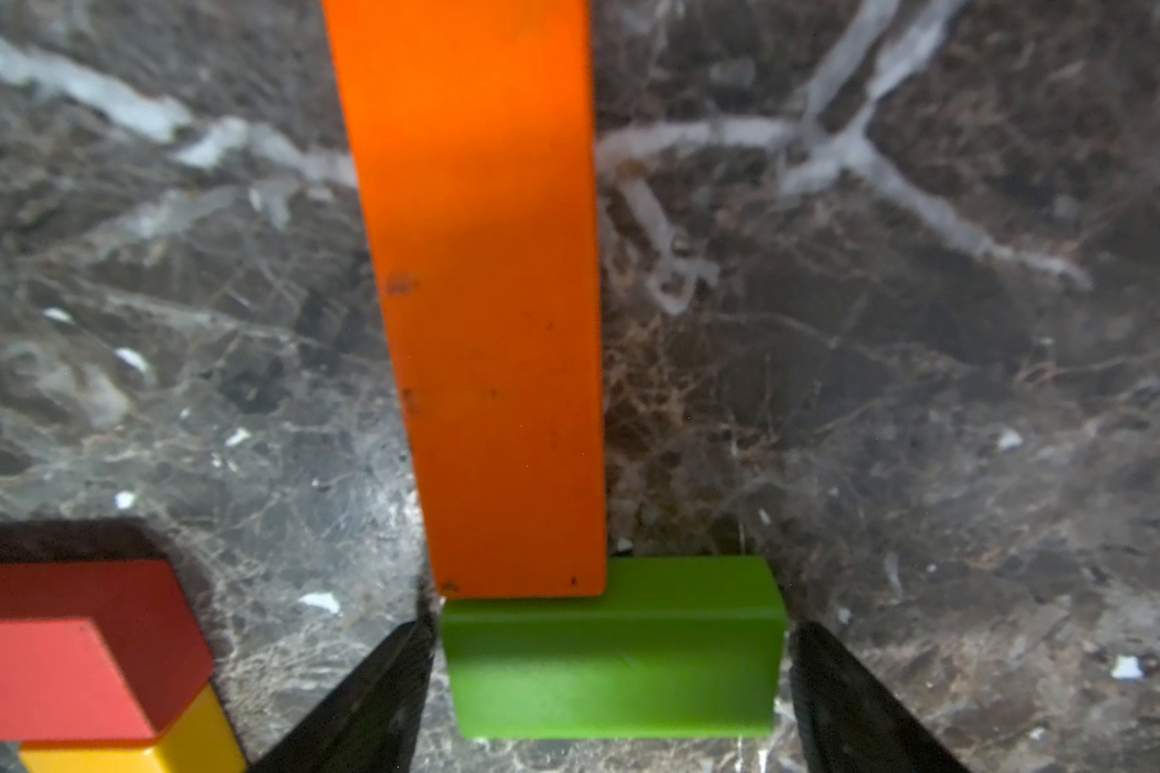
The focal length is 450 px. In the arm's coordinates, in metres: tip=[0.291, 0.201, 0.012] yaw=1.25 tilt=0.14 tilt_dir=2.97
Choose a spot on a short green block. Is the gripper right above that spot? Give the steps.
Short green block: at (654, 659)
Spot straight below the gripper: (609, 638)
Gap right in the picture: about 0.009 m
Gap up in the picture: about 0.009 m, ignoring height (the point only appears below the landing spot because of the viewpoint)
Picture right, in the arm's axes = (cos(yaw), sin(yaw)) = (cos(1.25), sin(1.25)) = (0.315, 0.949)
Picture up, in the arm's axes = (-sin(yaw), cos(yaw)) = (-0.949, 0.315)
Move = gap right * picture right + gap up * picture up = 0.009 * (0.315, 0.949) + 0.009 * (-0.949, 0.315) = (-0.006, 0.011) m
New position = tip + move = (0.291, 0.201) + (-0.006, 0.011) = (0.285, 0.212) m
Distance to move = sqrt((-0.006)^2 + 0.011^2) = 0.013 m
Lined up (within 0.02 m)? 0.013 < 0.02, so yes
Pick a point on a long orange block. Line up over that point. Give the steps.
Long orange block: at (461, 59)
Spot straight below the gripper: (609, 638)
Gap right in the picture: about -0.018 m
Gap up in the picture: about 0.094 m
Picture right, in the arm's axes = (cos(yaw), sin(yaw)) = (cos(1.25), sin(1.25)) = (0.315, 0.949)
Picture up, in the arm's axes = (-sin(yaw), cos(yaw)) = (-0.949, 0.315)
Move = gap right * picture right + gap up * picture up = -0.018 * (0.315, 0.949) + 0.094 * (-0.949, 0.315) = (-0.095, 0.013) m
New position = tip + move = (0.291, 0.201) + (-0.095, 0.013) = (0.196, 0.214) m
Distance to move = sqrt((-0.095)^2 + 0.013^2) = 0.096 m
Lined up before the move (within 0.02 m)? 0.096 >= 0.02, so no
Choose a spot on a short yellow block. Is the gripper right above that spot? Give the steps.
Short yellow block: at (197, 746)
Spot straight below the gripper: (609, 638)
Gap right in the picture: about -0.090 m
Gap up in the picture: about -0.024 m
Picture right, in the arm's axes = (cos(yaw), sin(yaw)) = (cos(1.25), sin(1.25)) = (0.315, 0.949)
Picture up, in the arm's axes = (-sin(yaw), cos(yaw)) = (-0.949, 0.315)
Move = gap right * picture right + gap up * picture up = -0.090 * (0.315, 0.949) + (-0.024) * (-0.949, 0.315) = (-0.006, -0.093) m
New position = tip + move = (0.291, 0.201) + (-0.006, -0.093) = (0.285, 0.108) m
Distance to move = sqrt((-0.006)^2 + (-0.093)^2) = 0.093 m
Lined up (within 0.02 m)? 0.093 >= 0.02, so no
